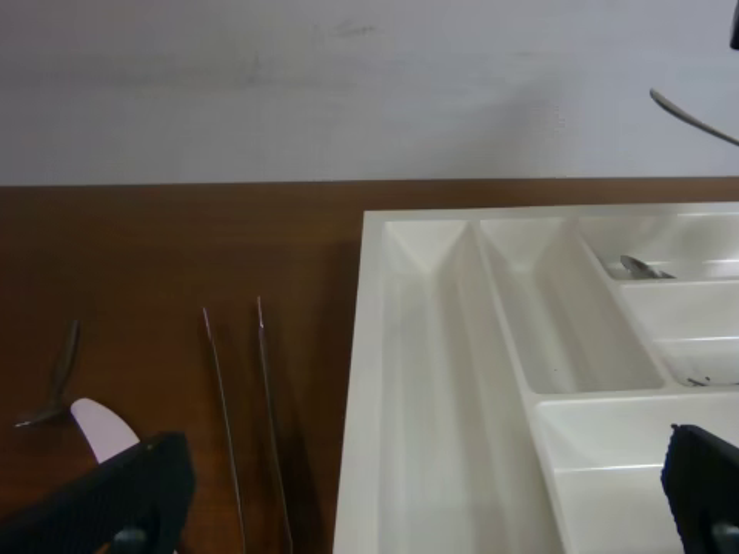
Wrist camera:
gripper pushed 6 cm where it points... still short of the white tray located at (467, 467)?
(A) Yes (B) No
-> A
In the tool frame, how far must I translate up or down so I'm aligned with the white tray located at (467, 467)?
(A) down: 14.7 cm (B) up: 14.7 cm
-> A
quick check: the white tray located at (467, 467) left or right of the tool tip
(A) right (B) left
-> A
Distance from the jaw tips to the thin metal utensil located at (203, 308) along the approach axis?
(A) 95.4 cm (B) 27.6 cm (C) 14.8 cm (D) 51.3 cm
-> B
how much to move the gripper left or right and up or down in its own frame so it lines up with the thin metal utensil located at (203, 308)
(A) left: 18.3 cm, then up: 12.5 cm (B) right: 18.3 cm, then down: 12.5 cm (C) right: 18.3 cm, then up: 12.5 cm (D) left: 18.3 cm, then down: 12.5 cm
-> D
